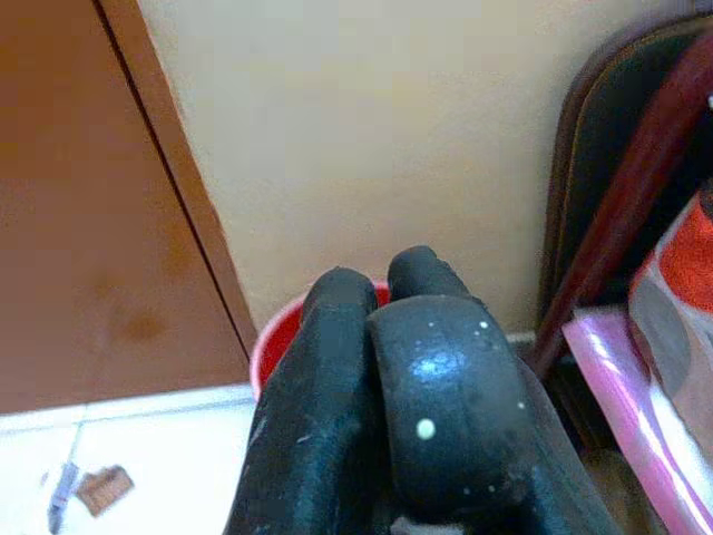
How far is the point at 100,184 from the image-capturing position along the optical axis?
0.52 meters

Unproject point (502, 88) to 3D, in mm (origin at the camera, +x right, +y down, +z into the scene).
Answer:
(154, -183, 480)

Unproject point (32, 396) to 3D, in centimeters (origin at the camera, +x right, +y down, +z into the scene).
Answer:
(-59.8, 24.9, 82.8)

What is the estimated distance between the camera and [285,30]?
0.42m

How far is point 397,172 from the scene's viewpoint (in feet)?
1.77

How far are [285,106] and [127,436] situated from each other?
685mm

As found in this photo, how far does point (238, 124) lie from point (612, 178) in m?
0.39

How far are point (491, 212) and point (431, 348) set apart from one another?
56.3 centimetres

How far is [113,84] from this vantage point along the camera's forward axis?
17.51 inches

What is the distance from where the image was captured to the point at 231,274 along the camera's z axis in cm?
64.4

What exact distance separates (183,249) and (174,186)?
0.10 m

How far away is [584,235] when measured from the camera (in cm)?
55.2

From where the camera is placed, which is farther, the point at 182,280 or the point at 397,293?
the point at 182,280

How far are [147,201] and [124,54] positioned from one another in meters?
0.18

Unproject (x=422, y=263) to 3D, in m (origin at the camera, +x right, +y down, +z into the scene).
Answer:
(0.013, 0.001, 0.092)

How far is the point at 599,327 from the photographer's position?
534 mm

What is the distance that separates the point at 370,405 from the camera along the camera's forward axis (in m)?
0.06

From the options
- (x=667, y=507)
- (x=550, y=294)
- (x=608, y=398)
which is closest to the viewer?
(x=667, y=507)

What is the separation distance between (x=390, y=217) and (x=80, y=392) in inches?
26.67

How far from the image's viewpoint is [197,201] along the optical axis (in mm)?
551

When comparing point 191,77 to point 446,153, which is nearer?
point 191,77

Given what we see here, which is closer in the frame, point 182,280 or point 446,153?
point 446,153

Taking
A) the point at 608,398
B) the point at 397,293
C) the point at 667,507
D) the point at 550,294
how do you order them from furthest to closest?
the point at 550,294, the point at 608,398, the point at 667,507, the point at 397,293
